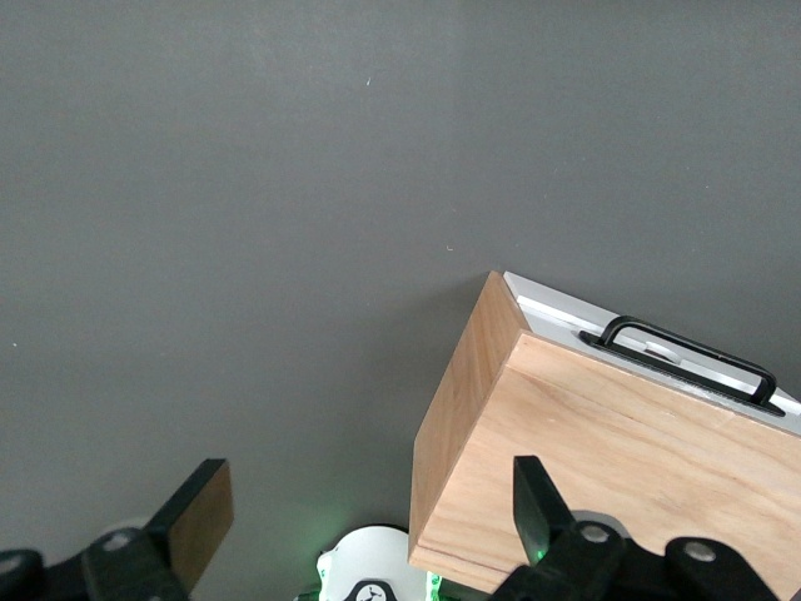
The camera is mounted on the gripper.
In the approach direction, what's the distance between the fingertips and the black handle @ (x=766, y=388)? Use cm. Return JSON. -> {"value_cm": 26.9}
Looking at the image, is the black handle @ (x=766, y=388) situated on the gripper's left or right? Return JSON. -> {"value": "right"}
